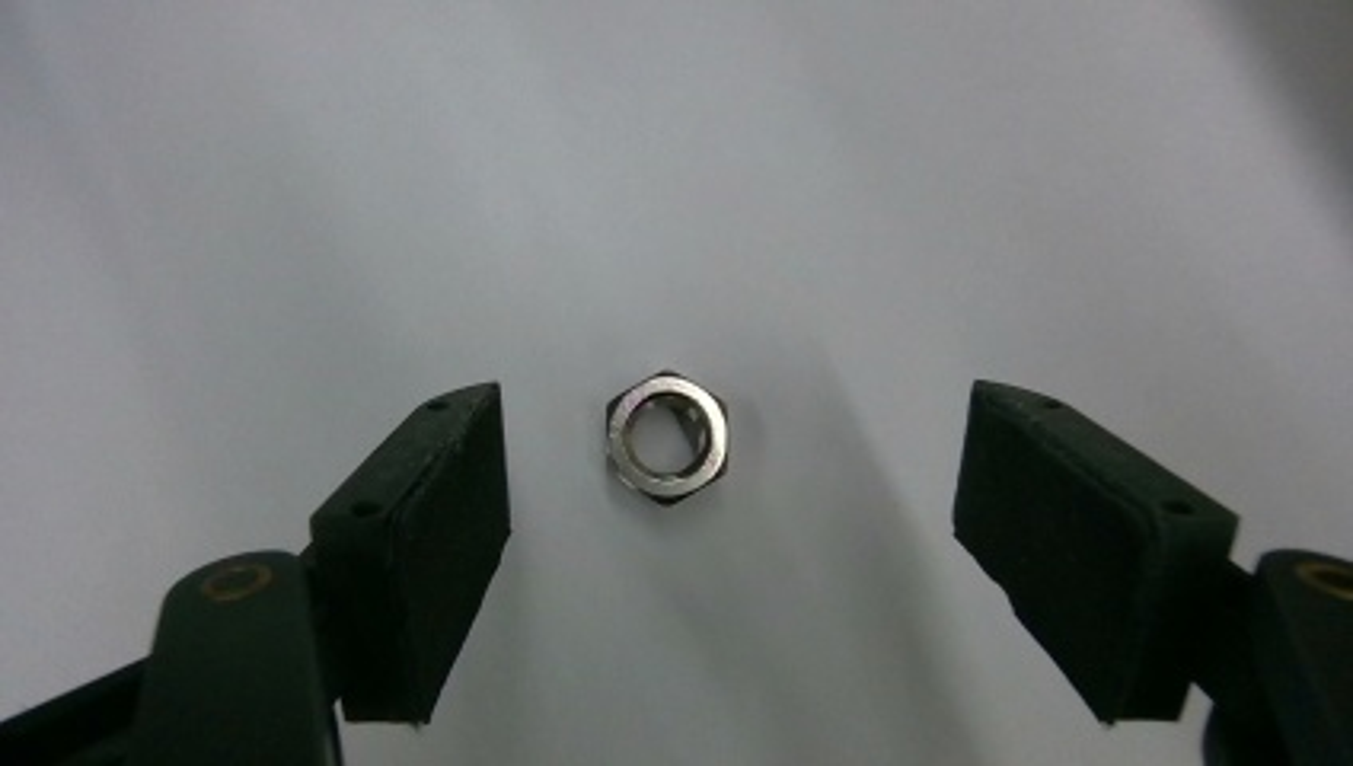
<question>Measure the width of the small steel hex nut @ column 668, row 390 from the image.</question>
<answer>Approximately 2.2 cm.</answer>
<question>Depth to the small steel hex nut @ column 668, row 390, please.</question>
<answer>Somewhere near 12.2 cm.</answer>
